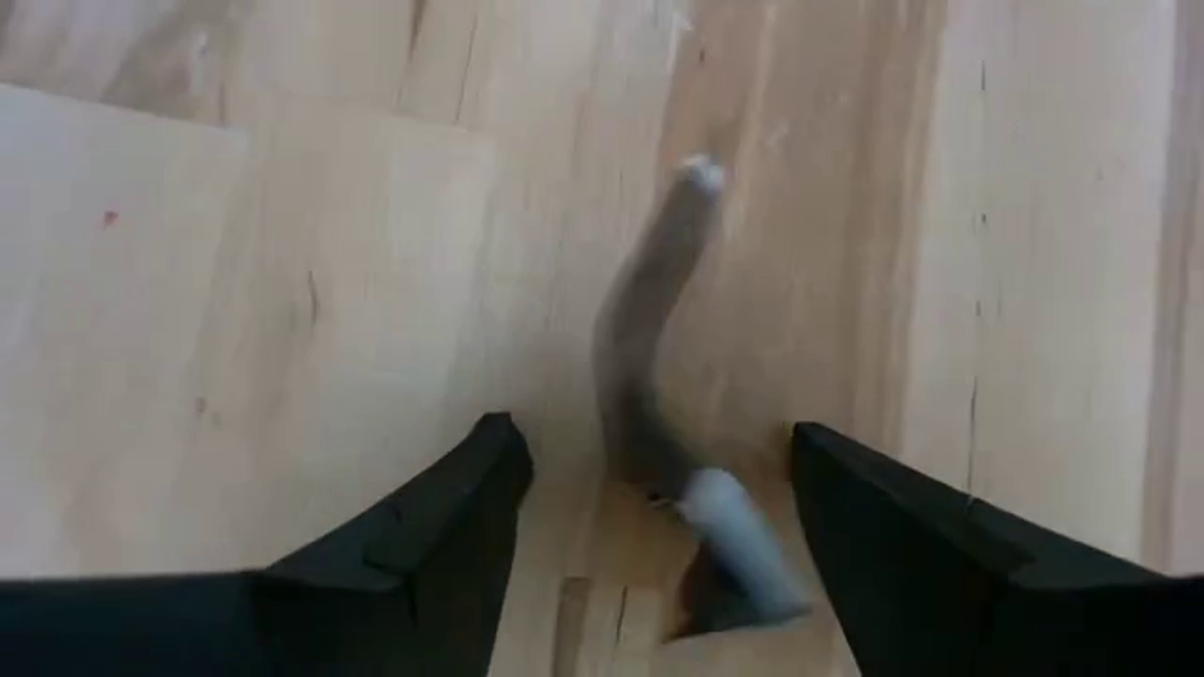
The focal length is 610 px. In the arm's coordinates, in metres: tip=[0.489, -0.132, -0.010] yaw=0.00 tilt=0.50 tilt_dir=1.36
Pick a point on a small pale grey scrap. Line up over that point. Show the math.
Small pale grey scrap: pixel (744, 551)
Where the gripper would land: (662, 451)
Error right in the image: about 0.013 m
Error up in the image: about -0.017 m
Image right, in the arm's axes = (cos(yaw), sin(yaw)) = (cos(0.00), sin(0.00)) = (1.000, 0.000)
Image up, in the arm's axes = (-sin(yaw), cos(yaw)) = (0.000, 1.000)
Move = error right * image right + error up * image up = 0.013 * (1.000, 0.000) + (-0.017) * (0.000, 1.000) = (0.013, -0.017) m
Target = tip + move = (0.489, -0.132) + (0.013, -0.017) = (0.502, -0.149) m
Length of the move = sqrt(0.013^2 + (-0.017)^2) = 0.021 m
Lined up before the move (within 0.02 m)? 0.021 >= 0.02, so no
